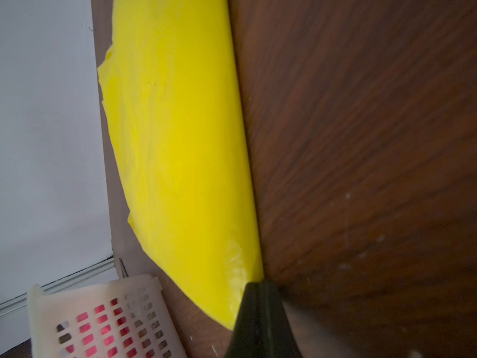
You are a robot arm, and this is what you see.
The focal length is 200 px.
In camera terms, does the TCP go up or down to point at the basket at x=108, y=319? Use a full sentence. In the wrist camera image, pointing straight at the basket at x=108, y=319 requires the gripper to move down.
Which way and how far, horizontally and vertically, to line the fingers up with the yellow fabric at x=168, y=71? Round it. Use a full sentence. Centering the claw on the yellow fabric at x=168, y=71 means moving it 4 cm to the left and 9 cm up.
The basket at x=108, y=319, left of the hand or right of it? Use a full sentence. The basket at x=108, y=319 is positioned to the gripper's left.
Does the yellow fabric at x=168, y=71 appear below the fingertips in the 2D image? No.
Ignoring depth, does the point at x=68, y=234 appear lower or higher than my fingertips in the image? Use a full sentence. In the image, the point at x=68, y=234 appears higher than the fingertips.
